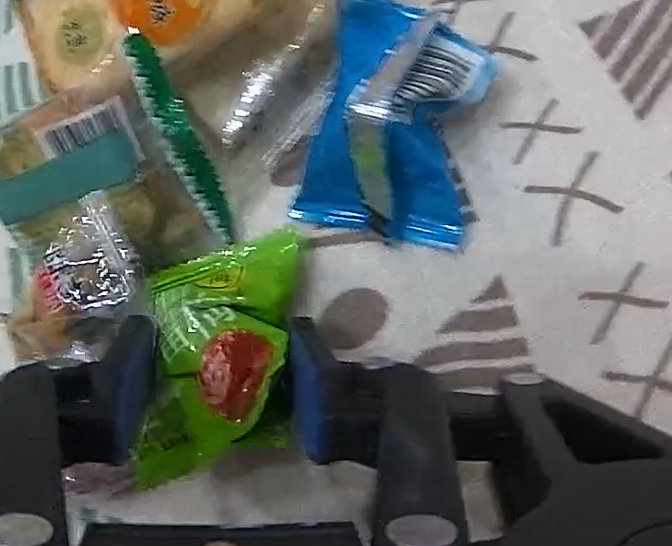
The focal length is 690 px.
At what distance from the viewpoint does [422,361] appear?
0.510ft

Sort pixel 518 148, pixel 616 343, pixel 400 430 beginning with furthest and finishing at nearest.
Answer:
pixel 518 148 > pixel 616 343 > pixel 400 430

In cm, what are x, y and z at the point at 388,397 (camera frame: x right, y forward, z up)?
(0.7, 9.4, -1.7)

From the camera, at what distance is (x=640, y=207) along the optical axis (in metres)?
0.143

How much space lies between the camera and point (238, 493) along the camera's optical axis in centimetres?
16.1

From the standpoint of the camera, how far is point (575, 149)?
0.153 metres

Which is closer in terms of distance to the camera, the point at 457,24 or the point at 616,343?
the point at 616,343

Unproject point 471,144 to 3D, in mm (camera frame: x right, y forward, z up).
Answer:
(34, 164, 30)

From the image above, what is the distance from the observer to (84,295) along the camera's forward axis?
15.5cm

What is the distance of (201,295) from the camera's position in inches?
5.54

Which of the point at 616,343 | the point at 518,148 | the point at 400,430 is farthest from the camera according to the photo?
the point at 518,148

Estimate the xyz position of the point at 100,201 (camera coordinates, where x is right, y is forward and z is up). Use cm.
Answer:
(-5.6, 15.7, 1.7)

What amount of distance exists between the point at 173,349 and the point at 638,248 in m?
0.101

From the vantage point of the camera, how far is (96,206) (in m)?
0.157

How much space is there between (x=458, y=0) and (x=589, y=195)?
0.217ft

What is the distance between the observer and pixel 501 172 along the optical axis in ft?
0.524

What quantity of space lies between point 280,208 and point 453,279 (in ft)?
0.165

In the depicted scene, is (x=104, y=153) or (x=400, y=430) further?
(x=104, y=153)

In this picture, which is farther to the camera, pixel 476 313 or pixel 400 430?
pixel 476 313

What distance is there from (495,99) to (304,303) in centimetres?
6.9

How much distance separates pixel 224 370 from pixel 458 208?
0.216 feet

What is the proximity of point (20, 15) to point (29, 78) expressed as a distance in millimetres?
57

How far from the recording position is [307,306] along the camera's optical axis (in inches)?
6.64
